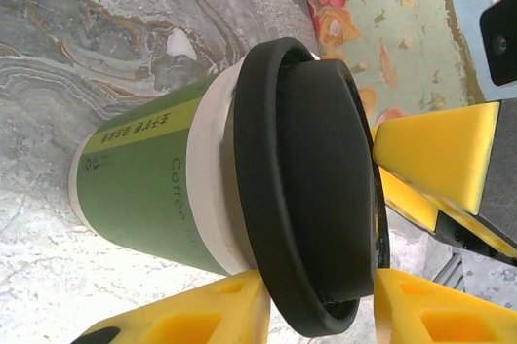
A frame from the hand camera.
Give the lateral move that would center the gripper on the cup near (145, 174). 5.5 centimetres left
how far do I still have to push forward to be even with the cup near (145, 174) 3.5 centimetres
